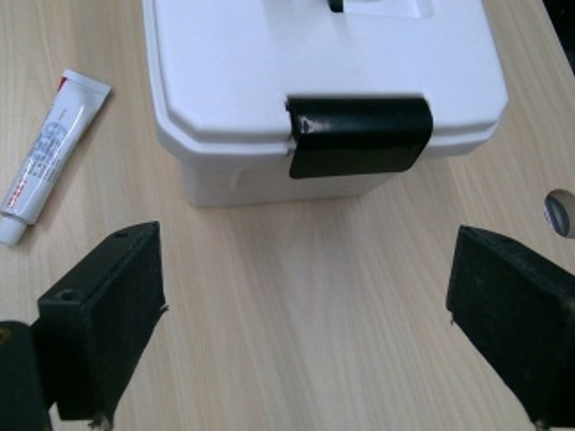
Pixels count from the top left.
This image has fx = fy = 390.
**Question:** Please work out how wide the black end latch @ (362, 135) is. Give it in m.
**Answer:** Around 0.035 metres across.

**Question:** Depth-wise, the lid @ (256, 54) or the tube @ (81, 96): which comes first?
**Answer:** The lid is nearer the lens.

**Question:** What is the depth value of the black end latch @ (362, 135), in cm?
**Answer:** I'd estimate 17.5 centimetres.

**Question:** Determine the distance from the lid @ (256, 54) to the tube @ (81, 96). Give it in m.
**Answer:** That's roughly 0.177 metres.

